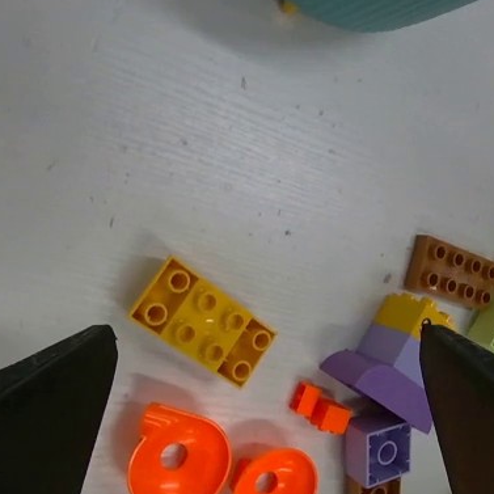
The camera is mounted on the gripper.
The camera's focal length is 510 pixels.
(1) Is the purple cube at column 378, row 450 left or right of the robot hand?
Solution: Right for the purple cube at column 378, row 450.
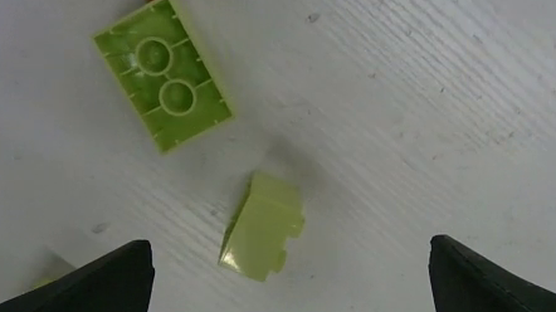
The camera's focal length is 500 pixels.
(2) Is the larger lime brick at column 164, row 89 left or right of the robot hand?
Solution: Left for the larger lime brick at column 164, row 89.
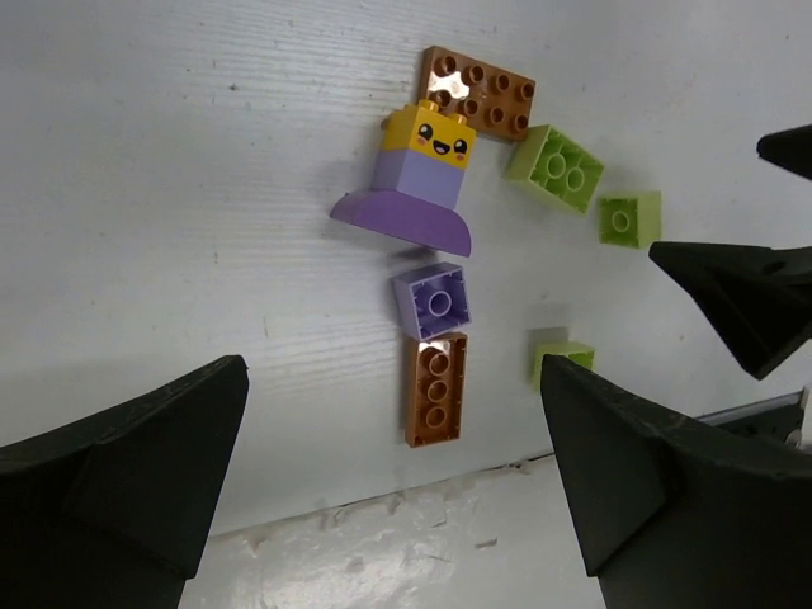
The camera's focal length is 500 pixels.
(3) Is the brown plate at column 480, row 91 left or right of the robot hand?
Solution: Right for the brown plate at column 480, row 91.
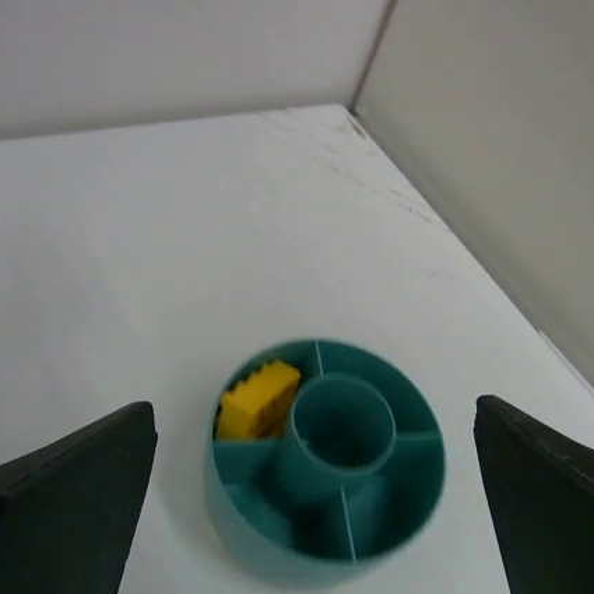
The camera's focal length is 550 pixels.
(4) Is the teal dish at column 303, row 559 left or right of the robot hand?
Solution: Left for the teal dish at column 303, row 559.
